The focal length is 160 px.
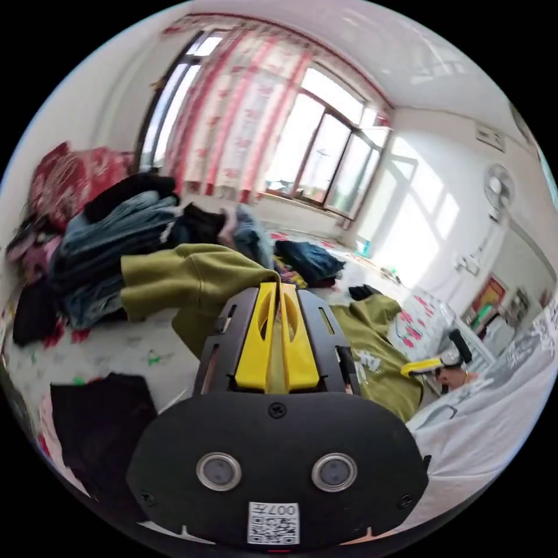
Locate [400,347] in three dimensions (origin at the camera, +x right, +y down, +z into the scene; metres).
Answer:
(0.633, 0.337, 0.687)

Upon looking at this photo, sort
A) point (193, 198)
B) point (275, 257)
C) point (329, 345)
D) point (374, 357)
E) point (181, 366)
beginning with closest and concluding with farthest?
point (329, 345), point (181, 366), point (374, 357), point (275, 257), point (193, 198)

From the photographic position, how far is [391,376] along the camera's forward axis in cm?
49.3

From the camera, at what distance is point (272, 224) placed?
1.890 meters

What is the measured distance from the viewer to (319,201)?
228.4 cm

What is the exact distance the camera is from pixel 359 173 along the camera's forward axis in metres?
2.057

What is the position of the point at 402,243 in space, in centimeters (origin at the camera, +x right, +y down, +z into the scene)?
(157.4, -52.5, 172.5)

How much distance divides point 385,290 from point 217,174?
1935 millimetres

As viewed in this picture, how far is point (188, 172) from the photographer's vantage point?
116.3cm

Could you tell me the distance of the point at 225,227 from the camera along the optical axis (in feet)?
1.490

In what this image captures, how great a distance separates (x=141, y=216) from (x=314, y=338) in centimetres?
48.3

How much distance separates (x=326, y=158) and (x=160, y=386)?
9.151ft

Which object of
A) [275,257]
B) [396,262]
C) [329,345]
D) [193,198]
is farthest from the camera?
[396,262]

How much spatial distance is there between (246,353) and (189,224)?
21.30 inches

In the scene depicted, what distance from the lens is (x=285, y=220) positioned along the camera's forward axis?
1960 millimetres

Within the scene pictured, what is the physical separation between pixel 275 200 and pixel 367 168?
63.69 inches

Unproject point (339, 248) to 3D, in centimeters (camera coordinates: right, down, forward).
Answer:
(80.5, -48.3, 210.6)

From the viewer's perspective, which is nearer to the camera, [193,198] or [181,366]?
[181,366]

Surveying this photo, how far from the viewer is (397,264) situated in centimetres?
182.5

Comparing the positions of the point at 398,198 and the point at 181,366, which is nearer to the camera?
the point at 181,366

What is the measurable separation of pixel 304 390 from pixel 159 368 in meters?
0.465

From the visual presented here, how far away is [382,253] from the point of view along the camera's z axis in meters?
2.008

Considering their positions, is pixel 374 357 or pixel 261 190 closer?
pixel 374 357
